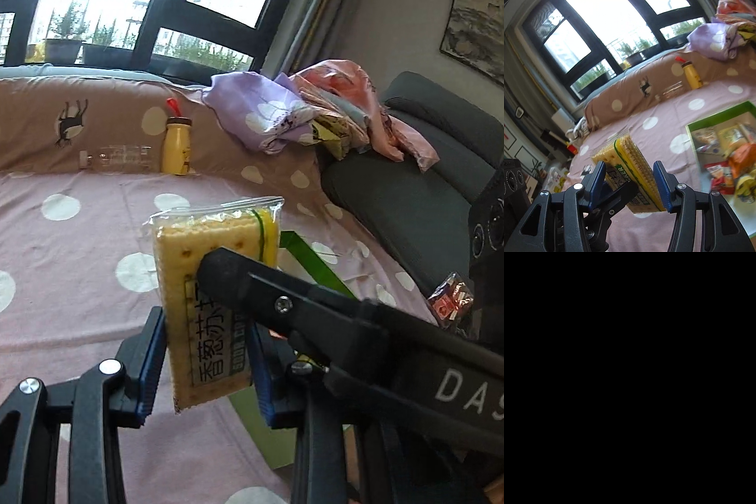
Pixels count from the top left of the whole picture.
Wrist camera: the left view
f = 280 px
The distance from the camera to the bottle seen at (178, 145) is 60 centimetres.
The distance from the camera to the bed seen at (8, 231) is 28 centimetres.
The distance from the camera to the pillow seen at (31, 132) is 40 centimetres.
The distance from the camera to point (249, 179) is 76 centimetres.
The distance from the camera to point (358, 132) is 79 centimetres.
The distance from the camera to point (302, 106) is 70 centimetres.
